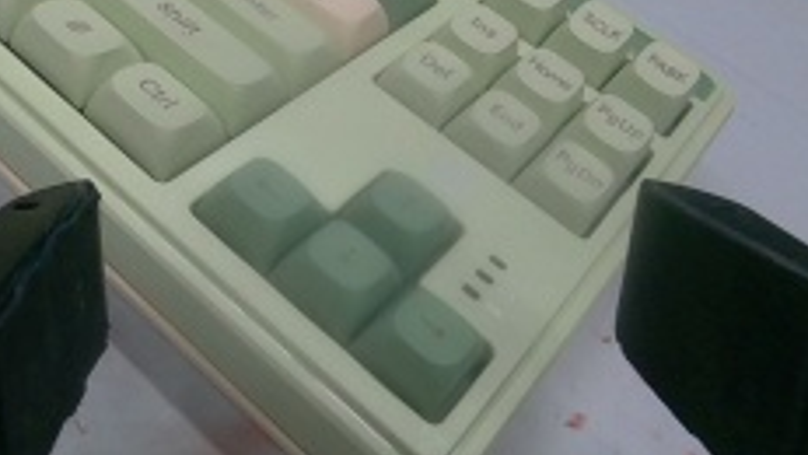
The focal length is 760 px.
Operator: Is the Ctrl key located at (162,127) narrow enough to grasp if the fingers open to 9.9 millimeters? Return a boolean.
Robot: False
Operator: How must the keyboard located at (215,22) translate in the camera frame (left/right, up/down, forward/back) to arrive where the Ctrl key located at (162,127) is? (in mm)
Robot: 7 millimeters left, 25 millimeters down and 21 millimeters back
